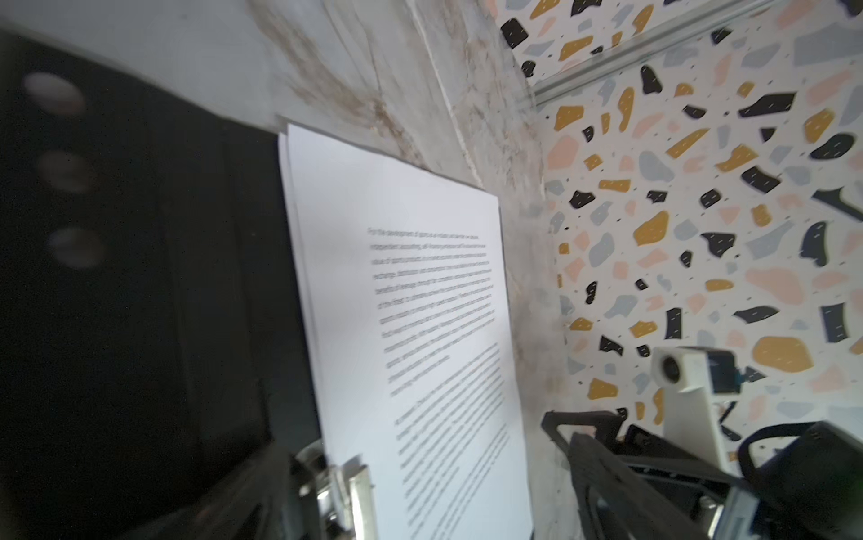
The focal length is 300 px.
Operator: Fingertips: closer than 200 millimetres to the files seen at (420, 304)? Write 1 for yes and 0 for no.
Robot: 1
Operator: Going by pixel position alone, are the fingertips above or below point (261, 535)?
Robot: above
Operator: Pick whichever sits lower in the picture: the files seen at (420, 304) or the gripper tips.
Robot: the gripper tips
